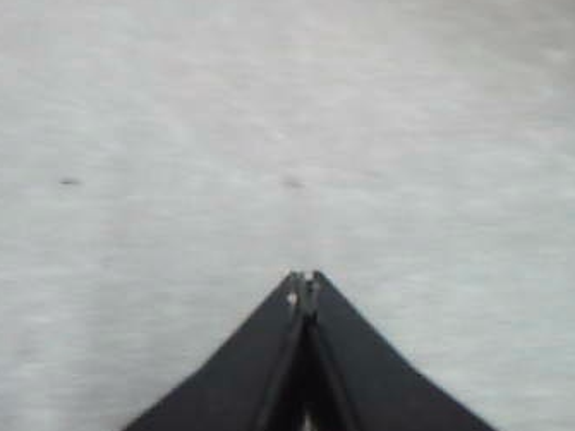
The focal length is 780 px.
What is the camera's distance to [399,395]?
9.0 centimetres

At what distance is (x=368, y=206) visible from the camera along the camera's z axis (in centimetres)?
25.8

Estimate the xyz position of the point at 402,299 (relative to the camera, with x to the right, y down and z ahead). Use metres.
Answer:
(0.034, 0.025, 0.234)

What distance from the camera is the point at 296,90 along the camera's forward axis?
11.62 inches

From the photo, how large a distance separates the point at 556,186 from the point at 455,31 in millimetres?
93

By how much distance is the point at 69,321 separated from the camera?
224mm

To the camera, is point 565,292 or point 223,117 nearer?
point 565,292

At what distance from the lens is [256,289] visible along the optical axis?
234 millimetres

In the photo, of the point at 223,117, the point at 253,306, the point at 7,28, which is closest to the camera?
the point at 253,306

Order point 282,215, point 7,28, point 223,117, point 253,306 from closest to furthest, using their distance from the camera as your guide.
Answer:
point 253,306 → point 282,215 → point 223,117 → point 7,28

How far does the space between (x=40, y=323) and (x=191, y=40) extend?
13.8cm

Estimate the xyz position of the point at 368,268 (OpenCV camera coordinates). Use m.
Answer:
(0.025, 0.016, 0.241)

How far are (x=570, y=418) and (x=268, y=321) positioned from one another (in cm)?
13.4

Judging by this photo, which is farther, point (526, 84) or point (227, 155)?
point (526, 84)

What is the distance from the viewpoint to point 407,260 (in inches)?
9.61

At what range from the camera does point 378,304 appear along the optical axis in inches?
9.17

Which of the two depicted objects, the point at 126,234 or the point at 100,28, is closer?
the point at 126,234

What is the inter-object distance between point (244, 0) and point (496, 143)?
0.128 m

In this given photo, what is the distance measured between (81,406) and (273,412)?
0.425 ft

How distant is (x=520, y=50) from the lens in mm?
320

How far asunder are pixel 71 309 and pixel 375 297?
3.45 inches

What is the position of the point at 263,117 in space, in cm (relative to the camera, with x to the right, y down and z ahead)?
(-0.9, -3.6, 28.4)

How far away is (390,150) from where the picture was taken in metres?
0.276
